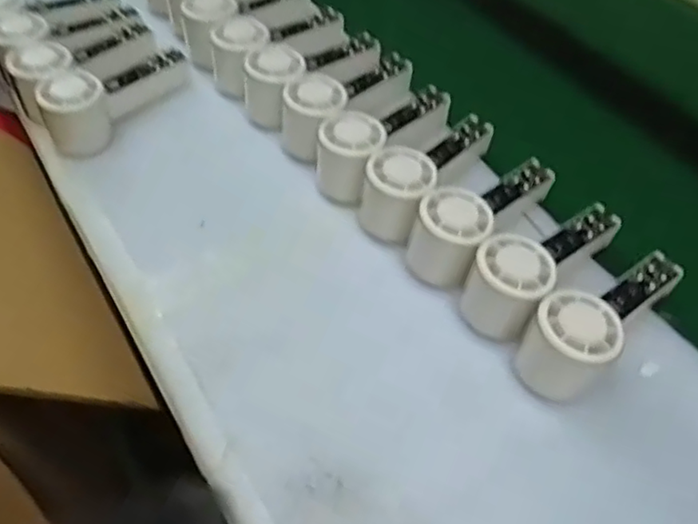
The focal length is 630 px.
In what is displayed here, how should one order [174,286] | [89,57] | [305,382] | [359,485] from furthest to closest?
[89,57]
[174,286]
[305,382]
[359,485]

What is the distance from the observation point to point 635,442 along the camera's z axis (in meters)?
0.42

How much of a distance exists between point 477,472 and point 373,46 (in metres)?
0.44

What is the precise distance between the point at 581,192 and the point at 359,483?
656mm

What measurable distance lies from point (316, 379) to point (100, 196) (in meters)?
0.26

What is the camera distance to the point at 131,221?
535 mm

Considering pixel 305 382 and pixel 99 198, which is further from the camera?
pixel 99 198

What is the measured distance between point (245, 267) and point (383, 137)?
6.17 inches

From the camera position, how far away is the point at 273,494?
0.41m

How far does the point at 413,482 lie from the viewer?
0.41 m

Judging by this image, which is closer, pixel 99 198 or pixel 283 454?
pixel 283 454

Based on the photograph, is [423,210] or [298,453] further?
[423,210]

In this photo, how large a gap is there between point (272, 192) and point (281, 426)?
0.22m

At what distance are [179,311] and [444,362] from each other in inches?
8.14

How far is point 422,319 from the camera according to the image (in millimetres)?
484

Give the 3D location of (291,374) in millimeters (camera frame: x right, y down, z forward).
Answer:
(-42, 81, 458)

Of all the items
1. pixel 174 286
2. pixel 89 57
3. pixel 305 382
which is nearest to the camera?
pixel 305 382

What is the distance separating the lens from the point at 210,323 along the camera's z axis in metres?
0.48

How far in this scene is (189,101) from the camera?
25.08 inches

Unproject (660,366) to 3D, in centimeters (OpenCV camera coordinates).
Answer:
(22.5, 7.5, 45.6)

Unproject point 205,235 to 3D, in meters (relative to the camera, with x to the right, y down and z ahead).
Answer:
(-0.121, -0.023, 0.530)

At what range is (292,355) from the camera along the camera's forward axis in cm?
46.8

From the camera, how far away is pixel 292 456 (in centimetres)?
42.1
